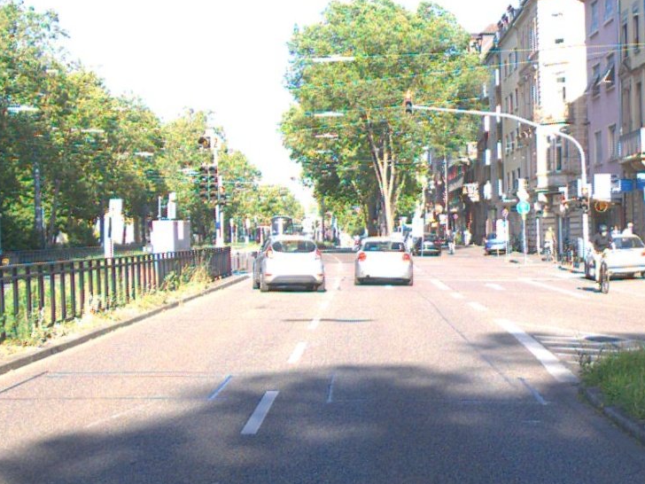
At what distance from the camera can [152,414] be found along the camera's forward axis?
12136 mm

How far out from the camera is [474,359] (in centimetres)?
1719

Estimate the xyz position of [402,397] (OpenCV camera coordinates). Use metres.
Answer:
(0.74, 1.36, 13.19)

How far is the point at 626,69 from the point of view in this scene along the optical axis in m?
62.0

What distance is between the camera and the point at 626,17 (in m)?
61.1

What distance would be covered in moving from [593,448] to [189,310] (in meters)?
18.7

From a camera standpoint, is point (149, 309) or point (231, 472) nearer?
point (231, 472)

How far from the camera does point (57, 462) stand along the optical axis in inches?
375

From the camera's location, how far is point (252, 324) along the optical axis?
2383cm

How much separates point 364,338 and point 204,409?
8.37 metres

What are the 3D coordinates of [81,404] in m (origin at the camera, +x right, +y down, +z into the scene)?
(-2.11, 1.36, 12.77)

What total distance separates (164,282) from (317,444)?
21439 mm

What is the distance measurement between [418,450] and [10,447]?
2871 mm

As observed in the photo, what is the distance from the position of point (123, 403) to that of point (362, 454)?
356cm

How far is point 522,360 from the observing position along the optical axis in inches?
672

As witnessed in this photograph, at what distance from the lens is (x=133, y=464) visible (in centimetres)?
946

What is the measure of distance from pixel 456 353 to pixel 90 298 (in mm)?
8872

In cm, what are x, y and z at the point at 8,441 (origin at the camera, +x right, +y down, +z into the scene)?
(-227, 138, 1055)

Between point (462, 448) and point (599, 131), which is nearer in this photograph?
point (462, 448)

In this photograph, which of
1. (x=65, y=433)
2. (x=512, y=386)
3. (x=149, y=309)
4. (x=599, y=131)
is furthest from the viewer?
(x=599, y=131)

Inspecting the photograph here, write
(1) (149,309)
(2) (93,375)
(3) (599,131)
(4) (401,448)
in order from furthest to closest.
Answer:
(3) (599,131) → (1) (149,309) → (2) (93,375) → (4) (401,448)

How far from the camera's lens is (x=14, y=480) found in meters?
8.81

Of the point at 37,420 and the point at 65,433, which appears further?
the point at 37,420
